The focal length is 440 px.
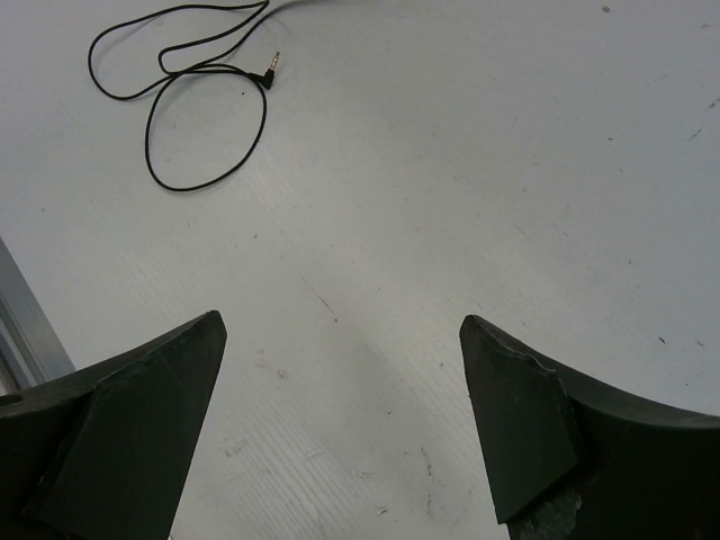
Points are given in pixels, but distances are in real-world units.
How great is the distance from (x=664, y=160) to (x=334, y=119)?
0.236 meters

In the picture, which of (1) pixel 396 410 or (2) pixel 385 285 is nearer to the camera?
(1) pixel 396 410

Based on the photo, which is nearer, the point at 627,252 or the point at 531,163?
the point at 627,252

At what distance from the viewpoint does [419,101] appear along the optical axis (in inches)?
13.16

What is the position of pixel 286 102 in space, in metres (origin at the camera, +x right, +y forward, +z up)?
(-0.058, 0.345, 0.137)

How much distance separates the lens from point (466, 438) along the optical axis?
0.841 ft

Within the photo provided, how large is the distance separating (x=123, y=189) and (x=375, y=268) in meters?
0.203

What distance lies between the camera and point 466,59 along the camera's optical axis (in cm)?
34.3

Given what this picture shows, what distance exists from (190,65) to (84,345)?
23.9 centimetres

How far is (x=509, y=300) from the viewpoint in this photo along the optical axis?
28.0 centimetres

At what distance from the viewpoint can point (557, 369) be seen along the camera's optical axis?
9.9cm

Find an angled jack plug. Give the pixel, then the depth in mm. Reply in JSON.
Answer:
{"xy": [271, 77], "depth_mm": 349}

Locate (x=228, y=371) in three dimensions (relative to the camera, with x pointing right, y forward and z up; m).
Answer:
(-0.084, 0.280, -0.061)

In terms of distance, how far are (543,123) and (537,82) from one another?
37 mm

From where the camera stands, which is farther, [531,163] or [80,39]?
[80,39]

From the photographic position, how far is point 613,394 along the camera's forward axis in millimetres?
85

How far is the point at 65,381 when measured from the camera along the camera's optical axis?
88 millimetres

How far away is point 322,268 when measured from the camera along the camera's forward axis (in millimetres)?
298
